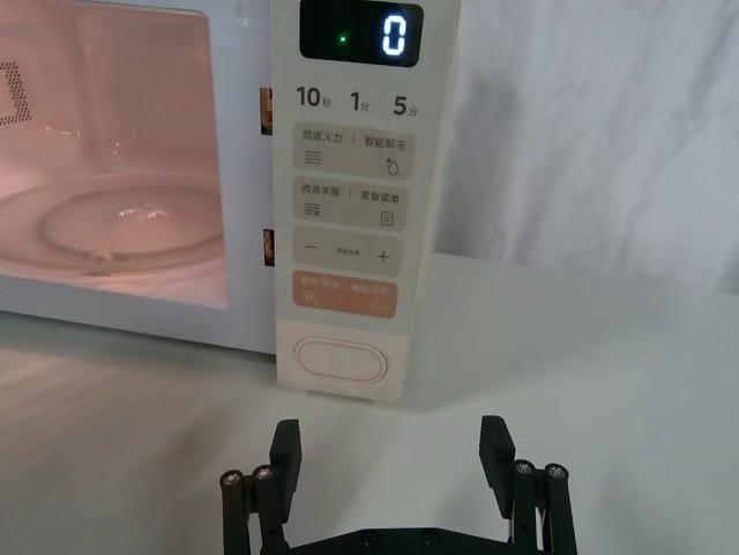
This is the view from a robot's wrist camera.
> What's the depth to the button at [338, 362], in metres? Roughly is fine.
Close to 0.28 metres.
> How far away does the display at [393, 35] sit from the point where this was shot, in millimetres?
Approximately 193 millimetres.
